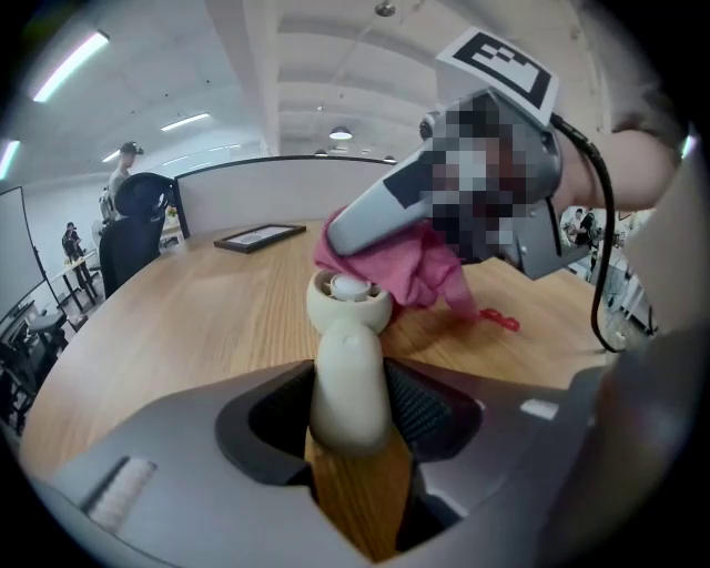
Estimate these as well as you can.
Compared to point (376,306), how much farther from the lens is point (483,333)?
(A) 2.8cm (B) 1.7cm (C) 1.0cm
A

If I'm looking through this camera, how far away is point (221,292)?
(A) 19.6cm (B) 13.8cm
A

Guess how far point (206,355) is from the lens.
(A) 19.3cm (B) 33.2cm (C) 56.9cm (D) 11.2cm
D

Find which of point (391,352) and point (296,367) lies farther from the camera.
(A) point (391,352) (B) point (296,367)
A

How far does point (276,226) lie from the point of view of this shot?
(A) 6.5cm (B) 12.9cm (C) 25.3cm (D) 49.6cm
D

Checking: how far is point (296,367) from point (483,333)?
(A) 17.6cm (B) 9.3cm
A

